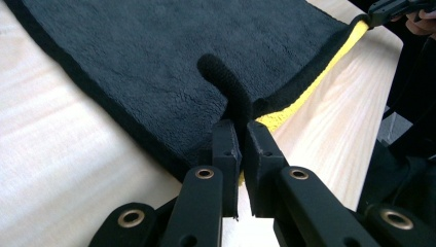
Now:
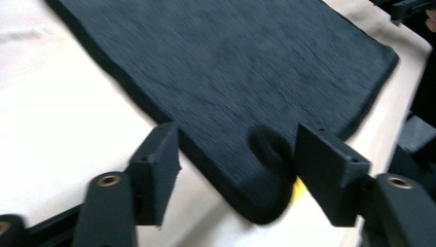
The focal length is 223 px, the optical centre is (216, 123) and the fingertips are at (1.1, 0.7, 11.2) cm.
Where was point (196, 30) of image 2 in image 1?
[159, 18]
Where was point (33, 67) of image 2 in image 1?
out of view
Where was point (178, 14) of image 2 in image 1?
[141, 2]
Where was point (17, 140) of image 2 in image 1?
out of view
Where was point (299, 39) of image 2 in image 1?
[270, 32]
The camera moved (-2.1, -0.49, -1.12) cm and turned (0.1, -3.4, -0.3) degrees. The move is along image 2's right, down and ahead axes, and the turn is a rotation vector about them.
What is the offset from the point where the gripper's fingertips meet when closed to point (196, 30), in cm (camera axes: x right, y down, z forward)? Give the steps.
Same point in image 1: (159, 18)
Lens distortion: small
Corrected for the turn = (159, 18) rotated by (-0.1, 3.4, 0.3) degrees = (173, 20)
Disparity in x = 173 - 196 = -23 px
Pixels from centre = 173 - 216 = -43 px
Depth = (focal length * move right - pixels from centre * move ahead) / disparity = (223 * (-2.1) - (-43) * (-1.12)) / (-23) = (-468.3 - 48.16) / (-23) = -516.46 / (-23) = 22.5 cm
Right of the camera = (x - centre x) * depth / focal length = (196 - 216) * 22.5 / 223 = -2.0 cm
Down from the camera = (y - centre y) * depth / focal length = (30 - 123) * 22.5 / 223 = -9.4 cm
From the fingertips = (right, down, depth) - fingertips = (-2.0, -9.4, 22.5) - (1.1, 0.7, 11.2) = (-3.1, -10.1, 11.3) cm
Between the fingers? no
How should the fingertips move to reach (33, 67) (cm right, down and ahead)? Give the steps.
Same point in image 1: out of view, so can't triangulate
Depth ≈ 14.9 cm
Right of the camera ≈ -12.4 cm
Down from the camera ≈ -3.8 cm
From the fingertips = (right, down, depth) - fingertips = (-12.4, -3.8, 14.9) - (1.1, 0.7, 11.2) = (-13.5, -4.5, 3.7) cm
Between the fingers? no
